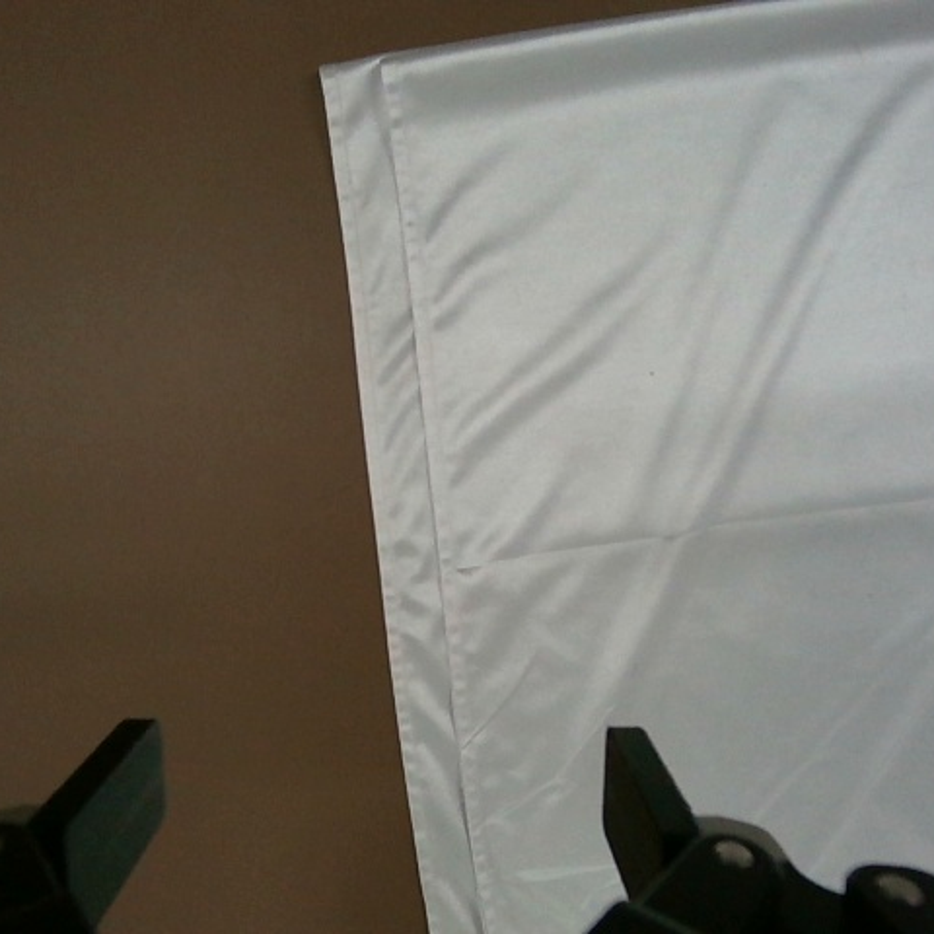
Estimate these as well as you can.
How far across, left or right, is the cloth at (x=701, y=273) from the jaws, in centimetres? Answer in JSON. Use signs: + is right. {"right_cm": 19.2}
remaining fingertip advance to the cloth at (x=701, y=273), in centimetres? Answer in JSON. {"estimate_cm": 36.3}
